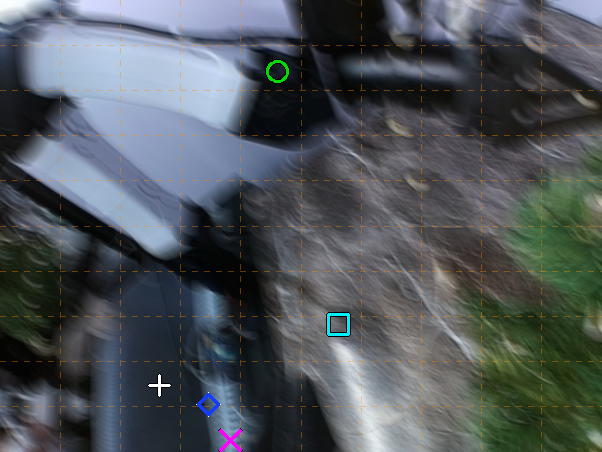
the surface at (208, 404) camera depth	15.5 in
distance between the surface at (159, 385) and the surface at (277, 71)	19.8 in
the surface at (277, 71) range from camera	8.5 in
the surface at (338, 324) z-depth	14.0 in
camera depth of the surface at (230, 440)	13.6 in
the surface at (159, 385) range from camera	18.5 in
